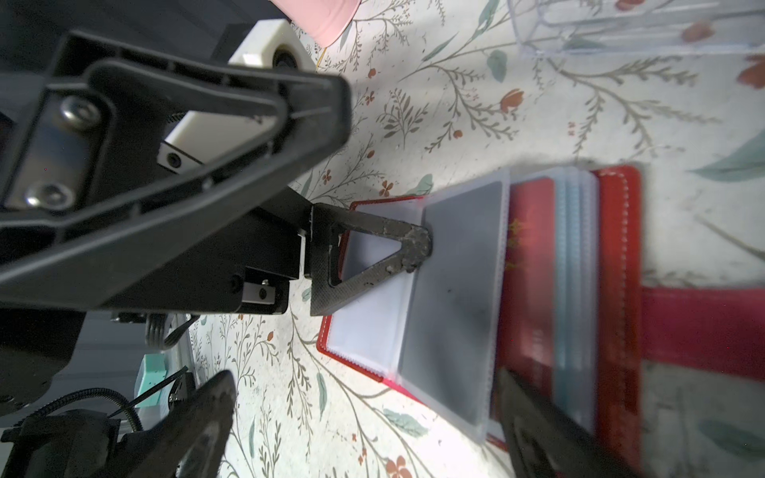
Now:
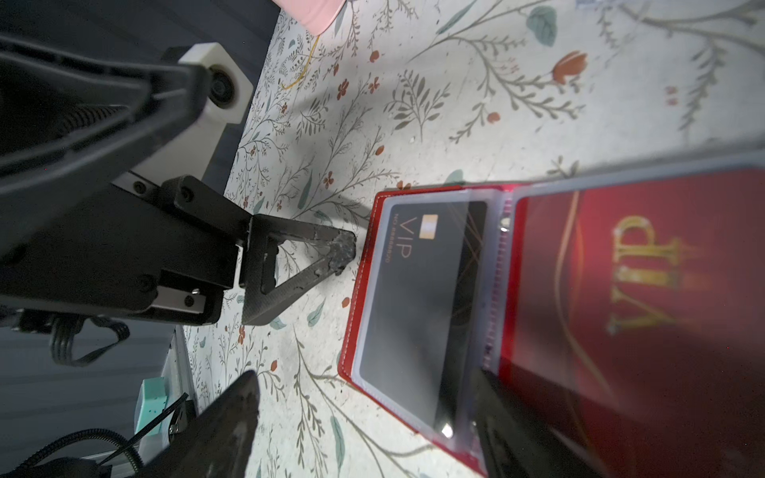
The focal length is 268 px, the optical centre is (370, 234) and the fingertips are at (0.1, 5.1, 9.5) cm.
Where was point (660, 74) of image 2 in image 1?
[566, 112]
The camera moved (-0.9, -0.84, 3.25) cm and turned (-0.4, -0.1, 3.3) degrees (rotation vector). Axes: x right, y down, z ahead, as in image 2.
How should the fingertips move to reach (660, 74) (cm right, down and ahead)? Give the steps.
In image 1: (566, 112)
Lens distortion: small
Corrected for the turn = (566, 112) rotated by (0.4, 0.1, -3.3) degrees = (560, 98)
Parallax in x = 560 - 660 = -100 px
Pixels from centre = 560 - 370 = 190 px
Depth = (focal length × move right - pixels from centre × move ahead) / parallax = (268 × (-0.9) - 190 × 3.25) / (-100) = (-241.2 - 617.5) / (-100) = -858.7 / (-100) = 8.6 cm
Right of the camera ≈ 9.3 cm
Down from the camera ≈ -4.8 cm
Offset = (right, down, depth) - fingertips = (9.3, -4.8, 8.6) - (0.1, 5.1, 9.5) = (9.2, -9.9, -0.9) cm
Between the fingers? no
